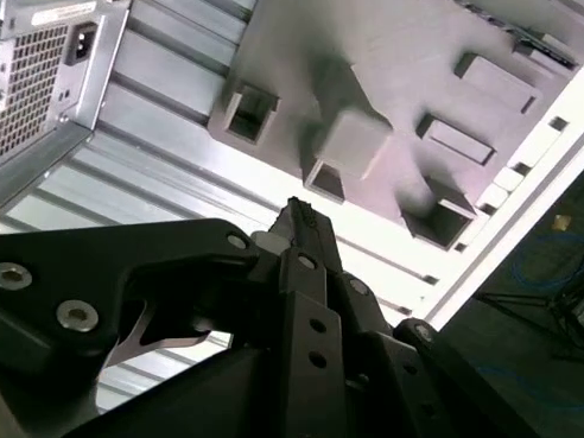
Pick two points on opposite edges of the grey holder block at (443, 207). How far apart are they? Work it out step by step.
Real span ≈ 4.2 cm
Endpoints: (422, 237), (456, 191)
Apparent span = √((456 - 422)² + (237 - 191)²) = 57 px
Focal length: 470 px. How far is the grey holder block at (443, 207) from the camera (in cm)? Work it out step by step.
Distance = focal length × real span / apparent span = 470 × 4.2 / 57 = 34.6 cm
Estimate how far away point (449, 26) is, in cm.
30.9
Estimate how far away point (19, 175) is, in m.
0.266
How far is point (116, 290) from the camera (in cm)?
8.5
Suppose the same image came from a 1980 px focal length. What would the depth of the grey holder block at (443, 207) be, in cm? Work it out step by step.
Distance = focal length × real span / apparent span = 1980 × 4.2 / 57 = 145.9 cm
